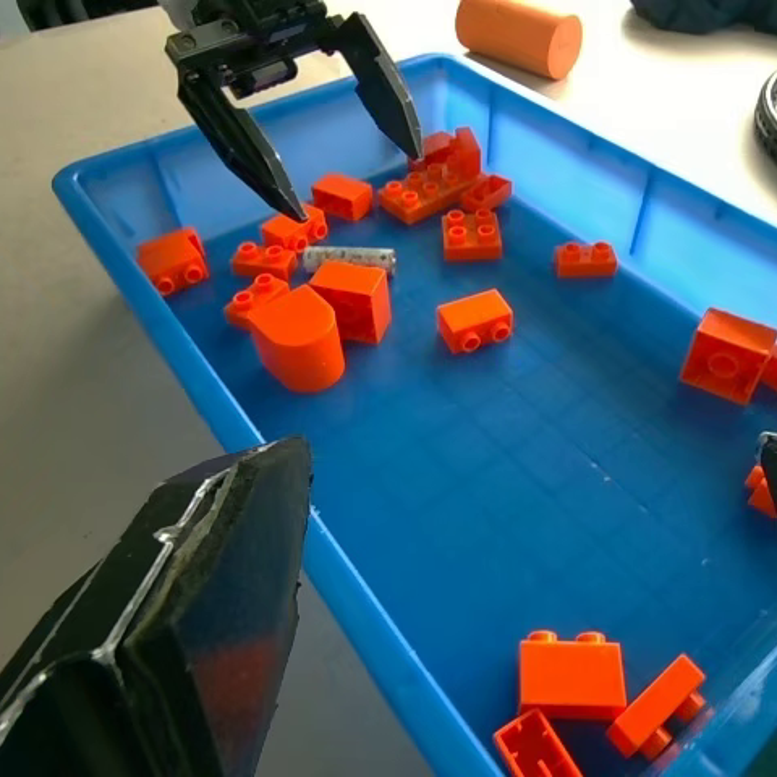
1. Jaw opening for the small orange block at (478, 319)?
23 millimeters
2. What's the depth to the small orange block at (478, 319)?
288 millimeters
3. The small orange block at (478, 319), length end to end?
33 millimeters
